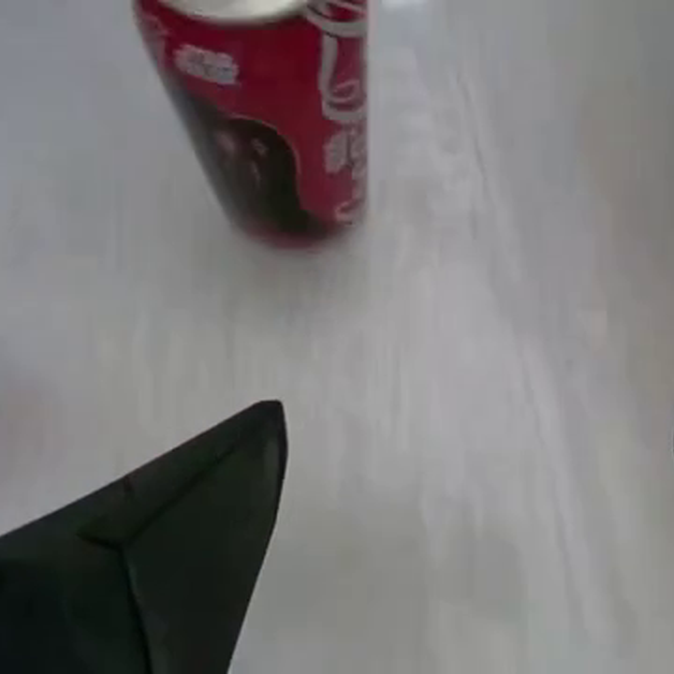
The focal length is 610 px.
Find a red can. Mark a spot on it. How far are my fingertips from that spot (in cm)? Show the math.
Where the fingertips would meet: pixel (486, 439), depth ~ 10.9 cm
Red can: pixel (259, 58), depth ~ 15.8 cm
Ahead = object depth - fingertip depth = 15.8 - 10.9 = 4.9 cm
Right of the fingertips ~ -5.4 cm
Down from the fingertips ~ -9.1 cm
Straight-line distance = sqrt(ahead**2 + right**2 + down**2) = sqrt(4.9**2 + (-5.4)**2 + (-9.1)**2) = 11.7 cm
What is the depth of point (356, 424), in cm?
24.6
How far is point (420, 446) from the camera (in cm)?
24.5
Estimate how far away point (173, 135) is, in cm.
28.2
